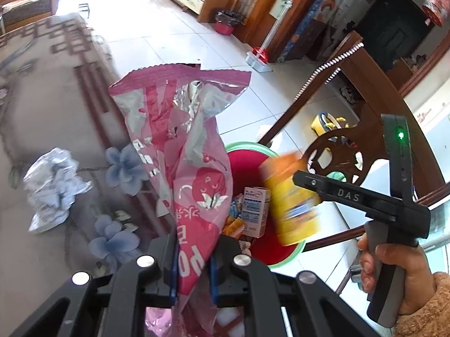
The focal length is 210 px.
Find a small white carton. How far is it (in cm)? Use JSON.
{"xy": [254, 207], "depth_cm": 44.8}
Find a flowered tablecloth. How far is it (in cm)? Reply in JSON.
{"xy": [24, 94], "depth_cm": 23.8}
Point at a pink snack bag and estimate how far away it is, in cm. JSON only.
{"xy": [188, 170], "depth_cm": 9.6}
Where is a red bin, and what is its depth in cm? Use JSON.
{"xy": [249, 163], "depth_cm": 43.8}
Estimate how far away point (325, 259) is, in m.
1.098
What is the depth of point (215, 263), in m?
0.079
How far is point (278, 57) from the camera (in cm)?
194.4
